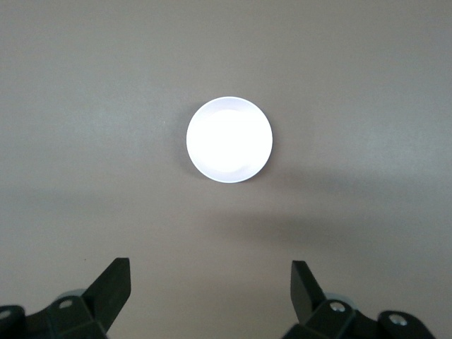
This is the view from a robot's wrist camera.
**With depth held fixed, what translation aligns the gripper with the white bowl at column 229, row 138? Don't use digits.**
right: one centimetre and up: nine centimetres

**How far forward must the end effector still travel before its fingertips draw even with the white bowl? Don't use digits.**
twenty-six centimetres

